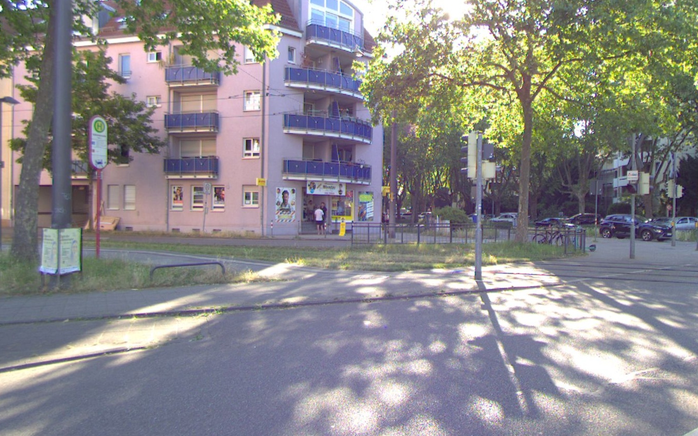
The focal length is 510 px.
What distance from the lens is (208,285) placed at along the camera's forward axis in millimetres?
10828

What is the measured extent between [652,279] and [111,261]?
1320 centimetres

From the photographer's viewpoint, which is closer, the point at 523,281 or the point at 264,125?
the point at 523,281

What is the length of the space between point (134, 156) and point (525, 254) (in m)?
26.9

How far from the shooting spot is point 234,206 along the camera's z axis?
105ft

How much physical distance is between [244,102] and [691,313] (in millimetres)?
28184

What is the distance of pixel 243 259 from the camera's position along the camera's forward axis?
49.2 feet

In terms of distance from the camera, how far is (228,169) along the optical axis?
32126 millimetres

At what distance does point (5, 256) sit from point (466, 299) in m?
10.6

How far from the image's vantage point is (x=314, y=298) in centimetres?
922

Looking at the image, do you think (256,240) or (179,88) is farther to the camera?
(179,88)

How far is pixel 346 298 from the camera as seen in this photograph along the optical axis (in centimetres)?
927

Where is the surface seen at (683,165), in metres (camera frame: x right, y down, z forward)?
(35.60, -5.41, 51.17)

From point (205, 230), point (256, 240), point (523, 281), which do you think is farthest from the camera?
point (205, 230)

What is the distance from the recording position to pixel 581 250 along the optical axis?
1927 centimetres

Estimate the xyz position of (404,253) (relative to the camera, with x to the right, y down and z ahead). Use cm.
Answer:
(188, 115, 1711)

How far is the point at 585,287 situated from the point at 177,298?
8.06 m

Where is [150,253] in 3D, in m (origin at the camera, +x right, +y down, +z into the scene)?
(-5.60, 0.96, 15.27)

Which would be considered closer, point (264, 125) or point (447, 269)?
point (447, 269)

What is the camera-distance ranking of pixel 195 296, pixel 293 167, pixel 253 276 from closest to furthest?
pixel 195 296 < pixel 253 276 < pixel 293 167

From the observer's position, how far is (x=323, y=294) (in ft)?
31.0

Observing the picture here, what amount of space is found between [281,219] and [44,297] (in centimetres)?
2266

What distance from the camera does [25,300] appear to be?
9.14m
